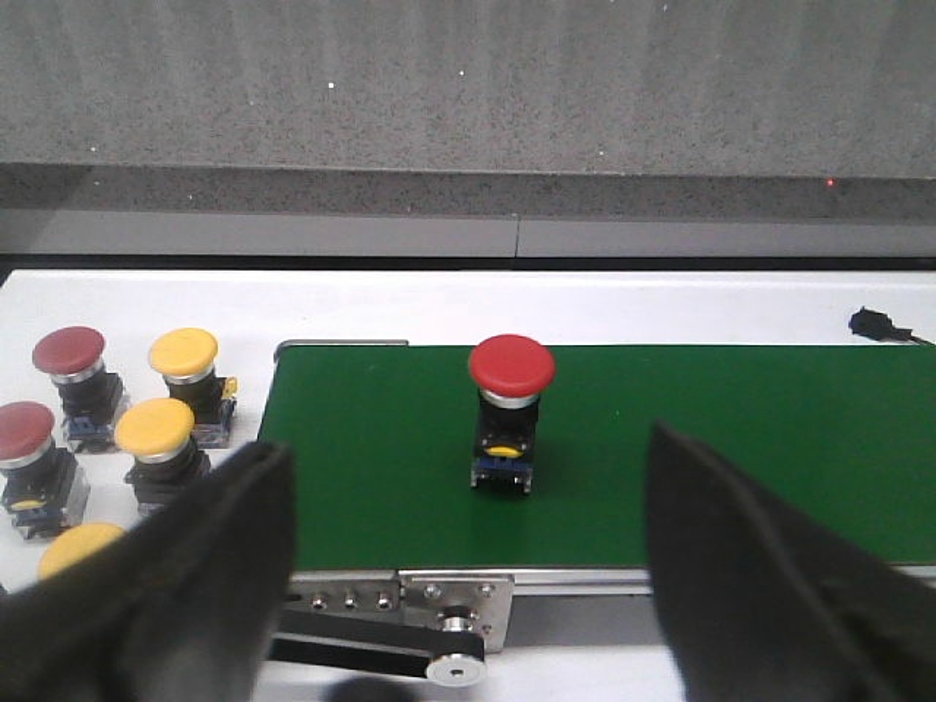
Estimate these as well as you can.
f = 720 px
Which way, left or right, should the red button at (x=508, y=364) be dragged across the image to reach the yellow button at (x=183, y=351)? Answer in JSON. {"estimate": "left"}
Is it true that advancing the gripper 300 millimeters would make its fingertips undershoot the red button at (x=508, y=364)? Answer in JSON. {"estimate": false}
